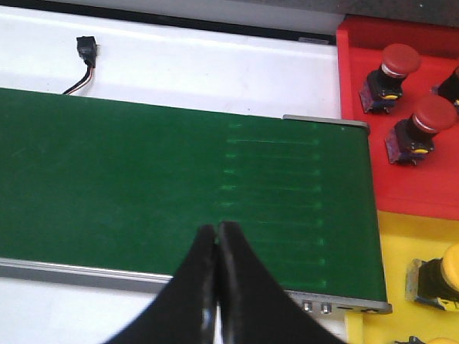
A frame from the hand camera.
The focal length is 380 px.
[request] need to line the fingers up with the red tray at 429,189, which way, left or right?
[reply] Right
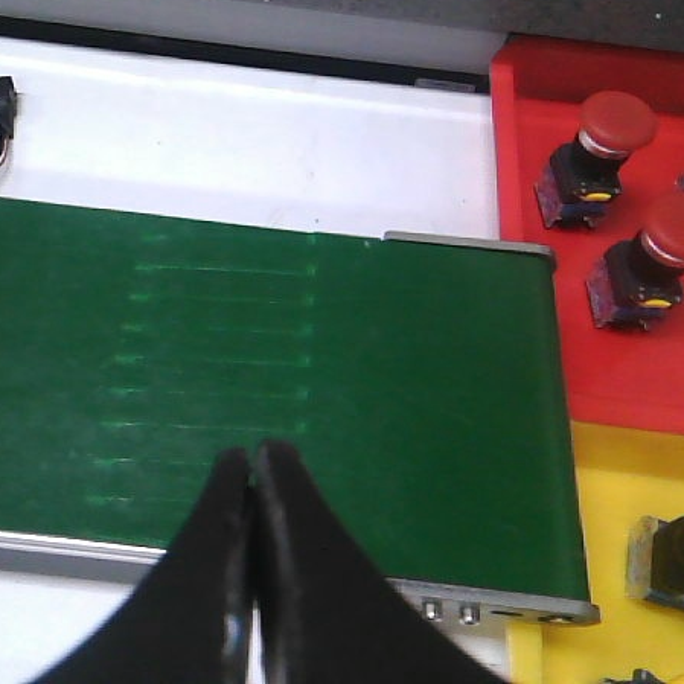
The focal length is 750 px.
[request] need to line the fingers up with the red tray at 672,378, which way, left or right?
[reply] Right
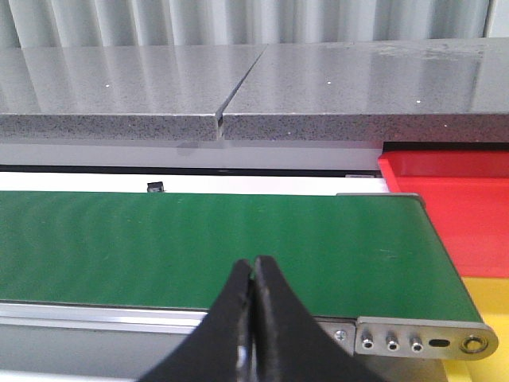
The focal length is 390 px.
[request] need to line the fingers up with the yellow tray at 488,292, which way, left or right?
[reply] Right
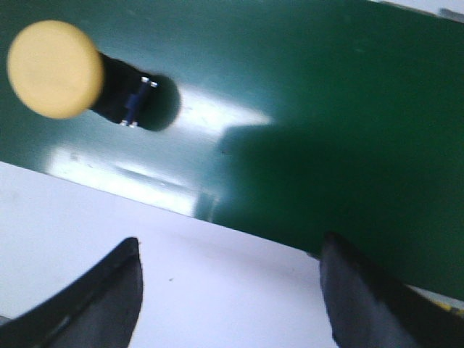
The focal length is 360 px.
[request] need to line the fingers up with the yellow button at 55,64, which way, left or right?
[reply] Left
